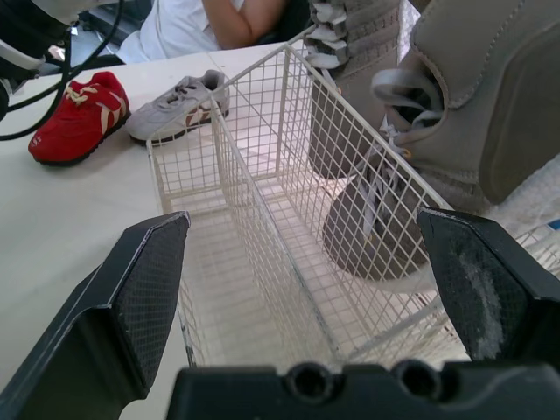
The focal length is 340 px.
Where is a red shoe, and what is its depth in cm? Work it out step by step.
Location: (92, 109)
Endpoints: (35, 158), (119, 83)
Apparent size = sqrt((119 - 35)^2 + (158 - 83)^2) = 113 px
True size ≈ 15.3 cm
Depth = focal length * true size / apparent size = 340 * 15.3 / 113 = 46.0 cm
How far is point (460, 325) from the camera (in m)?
0.079
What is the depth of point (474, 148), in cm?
13.4
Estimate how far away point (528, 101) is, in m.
0.115
